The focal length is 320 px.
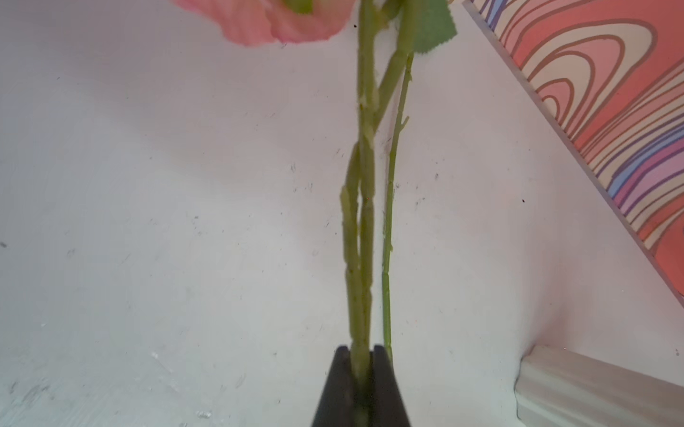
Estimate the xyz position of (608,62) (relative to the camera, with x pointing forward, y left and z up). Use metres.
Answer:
(0.315, -0.284, 0.150)

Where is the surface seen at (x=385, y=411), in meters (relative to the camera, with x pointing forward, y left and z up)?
(0.069, -0.009, -0.038)

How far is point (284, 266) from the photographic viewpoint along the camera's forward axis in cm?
22.5

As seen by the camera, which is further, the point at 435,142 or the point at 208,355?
the point at 435,142

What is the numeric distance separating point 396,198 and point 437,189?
47mm

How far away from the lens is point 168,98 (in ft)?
0.650

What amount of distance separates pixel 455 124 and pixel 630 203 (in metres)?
0.336

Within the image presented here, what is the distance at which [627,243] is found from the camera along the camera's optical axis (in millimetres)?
423

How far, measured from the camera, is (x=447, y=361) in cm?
28.0

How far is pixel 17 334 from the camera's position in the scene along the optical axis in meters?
0.170

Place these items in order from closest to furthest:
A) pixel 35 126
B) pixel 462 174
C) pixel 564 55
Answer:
pixel 35 126
pixel 462 174
pixel 564 55

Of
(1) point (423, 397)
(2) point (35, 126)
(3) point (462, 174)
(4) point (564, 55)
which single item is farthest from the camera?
(4) point (564, 55)

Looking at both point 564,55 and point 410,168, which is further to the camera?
point 564,55

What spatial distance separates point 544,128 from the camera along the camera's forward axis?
0.358m

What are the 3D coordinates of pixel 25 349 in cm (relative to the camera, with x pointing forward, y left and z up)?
(17.1, 15.5, -6.2)

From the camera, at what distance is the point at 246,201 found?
216 millimetres

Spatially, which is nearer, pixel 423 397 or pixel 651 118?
pixel 423 397

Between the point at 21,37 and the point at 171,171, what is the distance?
9.6cm

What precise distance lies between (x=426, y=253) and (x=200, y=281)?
0.175m

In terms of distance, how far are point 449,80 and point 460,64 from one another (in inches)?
0.95

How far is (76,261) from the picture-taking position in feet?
0.588

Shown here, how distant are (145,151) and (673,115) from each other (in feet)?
1.625

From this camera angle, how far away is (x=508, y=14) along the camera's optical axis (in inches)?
13.01
